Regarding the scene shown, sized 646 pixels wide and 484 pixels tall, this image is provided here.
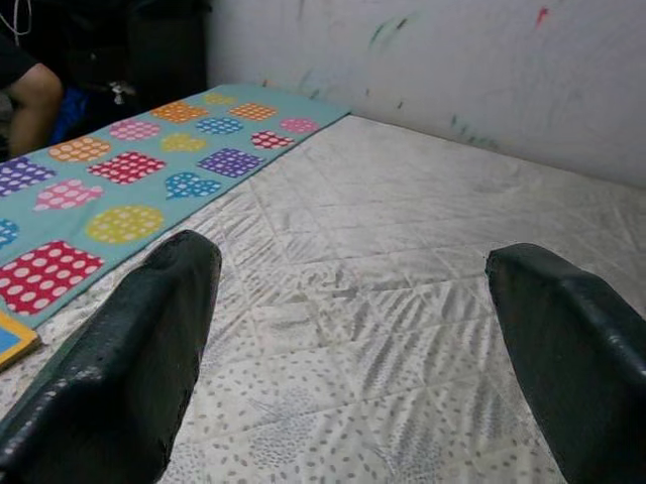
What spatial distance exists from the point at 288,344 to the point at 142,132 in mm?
829

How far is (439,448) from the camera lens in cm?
49.3

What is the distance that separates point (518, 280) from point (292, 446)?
45.7 cm

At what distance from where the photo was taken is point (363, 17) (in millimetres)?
1321

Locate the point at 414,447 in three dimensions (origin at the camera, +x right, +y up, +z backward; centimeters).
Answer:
(10.8, -24.9, -49.1)

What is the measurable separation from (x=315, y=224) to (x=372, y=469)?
0.499 meters

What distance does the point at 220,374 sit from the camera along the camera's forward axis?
544 millimetres

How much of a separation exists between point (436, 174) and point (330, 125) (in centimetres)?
40.3

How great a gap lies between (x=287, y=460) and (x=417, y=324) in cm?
29.7

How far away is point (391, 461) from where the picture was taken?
0.474 m

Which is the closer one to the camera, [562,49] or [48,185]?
[48,185]

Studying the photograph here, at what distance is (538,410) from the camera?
0.083 metres

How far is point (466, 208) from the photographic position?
3.270 feet

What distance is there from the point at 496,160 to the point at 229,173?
0.813 m

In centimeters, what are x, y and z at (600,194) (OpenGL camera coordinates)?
(77.4, 12.8, -114.5)

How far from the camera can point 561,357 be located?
74 mm

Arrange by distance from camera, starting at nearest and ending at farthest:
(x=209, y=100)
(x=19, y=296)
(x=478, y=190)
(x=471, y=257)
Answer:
(x=19, y=296)
(x=471, y=257)
(x=478, y=190)
(x=209, y=100)

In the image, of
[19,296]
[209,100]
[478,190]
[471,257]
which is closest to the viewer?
[19,296]

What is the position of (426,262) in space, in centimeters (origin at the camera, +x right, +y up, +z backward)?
(19.9, -4.5, -79.7)

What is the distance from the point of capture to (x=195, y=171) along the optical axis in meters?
0.986

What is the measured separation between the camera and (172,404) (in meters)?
0.073

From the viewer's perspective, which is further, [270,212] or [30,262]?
[270,212]

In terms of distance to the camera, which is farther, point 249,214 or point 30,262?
point 249,214
